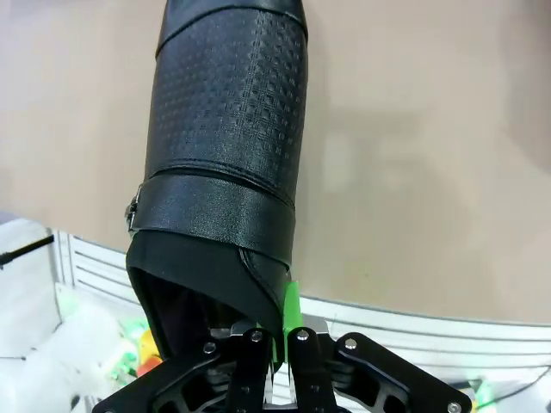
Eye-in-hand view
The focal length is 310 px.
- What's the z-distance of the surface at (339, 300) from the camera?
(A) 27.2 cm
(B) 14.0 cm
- A
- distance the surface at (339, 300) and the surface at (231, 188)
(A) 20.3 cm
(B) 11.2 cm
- A
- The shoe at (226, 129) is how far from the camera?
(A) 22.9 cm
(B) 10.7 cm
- B
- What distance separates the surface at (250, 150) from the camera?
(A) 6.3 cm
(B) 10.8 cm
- B
